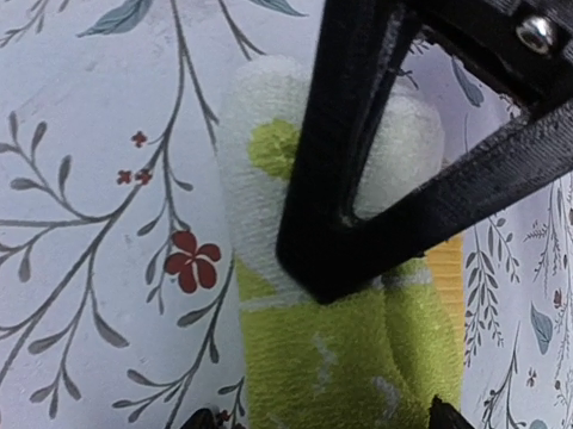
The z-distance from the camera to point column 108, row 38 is 9.5 centimetres.
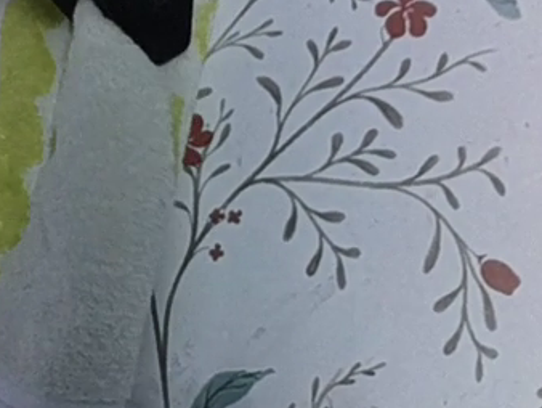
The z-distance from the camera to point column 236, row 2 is 16.2 centimetres.
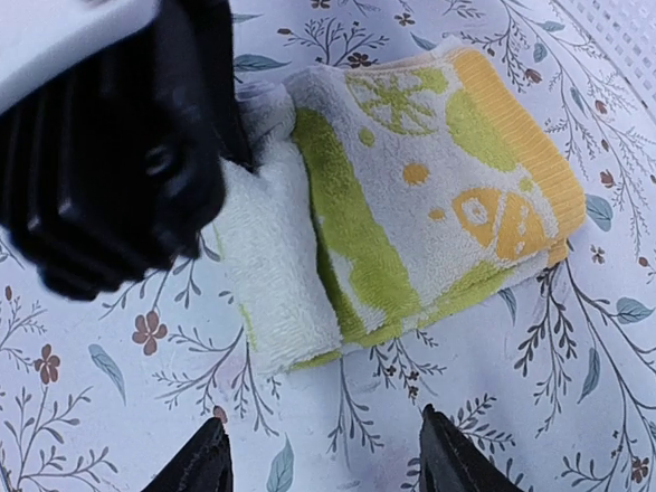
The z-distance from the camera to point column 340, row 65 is 19.4 centimetres.
